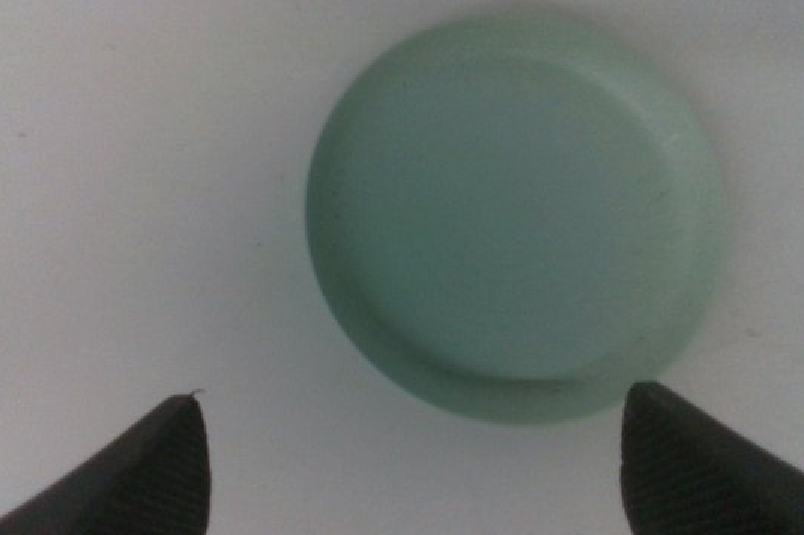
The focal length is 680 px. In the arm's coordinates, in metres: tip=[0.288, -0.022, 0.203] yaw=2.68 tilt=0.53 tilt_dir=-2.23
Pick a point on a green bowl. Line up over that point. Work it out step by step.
Green bowl: at (514, 205)
Where the gripper would land: (357, 400)
Gap right in the image ≈ 0.077 m
Gap up in the image ≈ 0.090 m
Image right, in the arm's axes = (cos(yaw), sin(yaw)) = (cos(2.68), sin(2.68)) = (-0.895, 0.445)
Image up, in the arm's axes = (-sin(yaw), cos(yaw)) = (-0.445, -0.895)
Move = gap right * image right + gap up * image up = 0.077 * (-0.895, 0.445) + 0.090 * (-0.445, -0.895) = (-0.109, -0.046) m
New position = tip + move = (0.288, -0.022) + (-0.109, -0.046) = (0.179, -0.068) m
Distance to move = sqrt((-0.109)^2 + (-0.046)^2) = 0.118 m
Lined up already (within 0.02 m)? 0.118 >= 0.02, so no
